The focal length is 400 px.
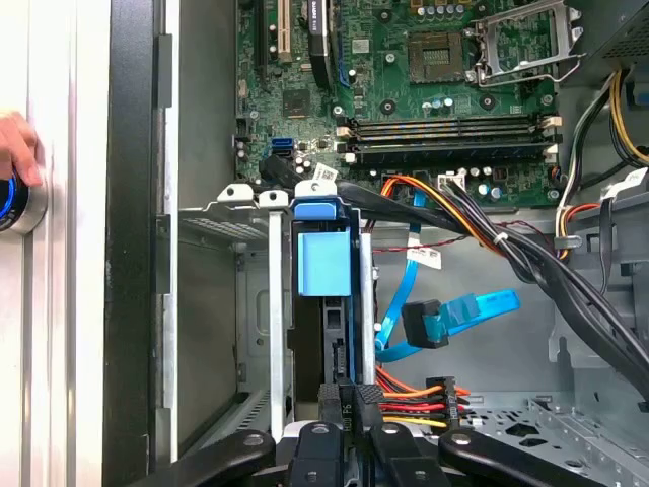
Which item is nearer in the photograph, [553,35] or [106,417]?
[106,417]

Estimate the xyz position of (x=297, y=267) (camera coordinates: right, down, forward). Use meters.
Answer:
(-0.010, 0.008, 0.169)

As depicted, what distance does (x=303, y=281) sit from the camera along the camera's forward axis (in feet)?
0.540

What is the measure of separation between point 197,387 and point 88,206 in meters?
0.213

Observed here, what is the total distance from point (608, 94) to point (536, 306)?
6.35 inches

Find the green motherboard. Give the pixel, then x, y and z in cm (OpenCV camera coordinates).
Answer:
(406,82), at (6.5, -12.8, 31.0)

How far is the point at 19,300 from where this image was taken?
346 mm

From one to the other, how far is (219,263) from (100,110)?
7.61 inches

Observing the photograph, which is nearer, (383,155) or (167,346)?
(167,346)

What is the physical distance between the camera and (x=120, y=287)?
15.4 cm

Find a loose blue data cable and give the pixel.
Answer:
(477, 309)

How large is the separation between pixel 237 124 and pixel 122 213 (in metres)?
0.178

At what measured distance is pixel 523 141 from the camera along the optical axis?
0.293 m

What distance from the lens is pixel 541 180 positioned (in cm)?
29.6

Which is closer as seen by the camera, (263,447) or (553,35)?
(263,447)

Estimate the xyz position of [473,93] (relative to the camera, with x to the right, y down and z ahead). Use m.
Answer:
(0.115, -0.118, 0.305)

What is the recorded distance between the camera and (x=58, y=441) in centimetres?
33.4

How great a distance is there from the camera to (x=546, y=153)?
0.280 m

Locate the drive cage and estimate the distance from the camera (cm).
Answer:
[275,305], 16.8 cm

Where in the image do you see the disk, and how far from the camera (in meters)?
(325, 266), 0.165 meters

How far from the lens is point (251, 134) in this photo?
0.317m
